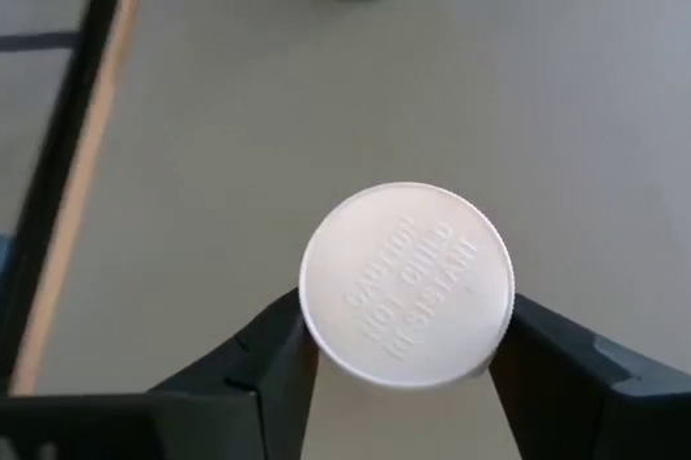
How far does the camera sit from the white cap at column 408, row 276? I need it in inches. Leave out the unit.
3.5

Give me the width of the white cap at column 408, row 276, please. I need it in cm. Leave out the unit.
4.4

